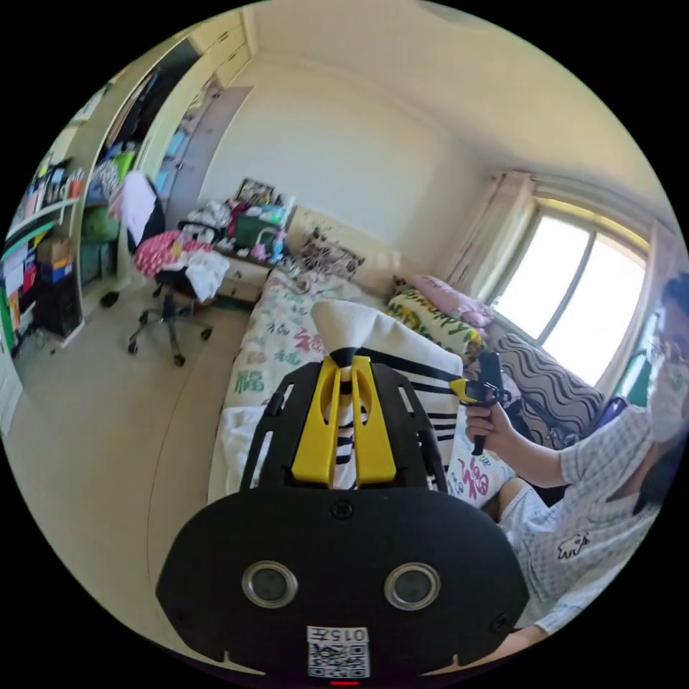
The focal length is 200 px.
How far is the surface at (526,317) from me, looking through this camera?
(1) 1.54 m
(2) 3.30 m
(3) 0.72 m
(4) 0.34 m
(1) 1.54 m
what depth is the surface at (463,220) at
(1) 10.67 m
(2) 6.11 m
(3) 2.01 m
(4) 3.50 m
(3) 2.01 m
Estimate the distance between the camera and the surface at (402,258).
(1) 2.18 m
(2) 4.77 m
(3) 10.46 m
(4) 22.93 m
(1) 2.18 m
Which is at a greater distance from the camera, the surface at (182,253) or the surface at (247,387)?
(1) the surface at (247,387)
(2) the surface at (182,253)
(2) the surface at (182,253)
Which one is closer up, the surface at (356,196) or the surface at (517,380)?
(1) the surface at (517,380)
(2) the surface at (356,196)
(1) the surface at (517,380)
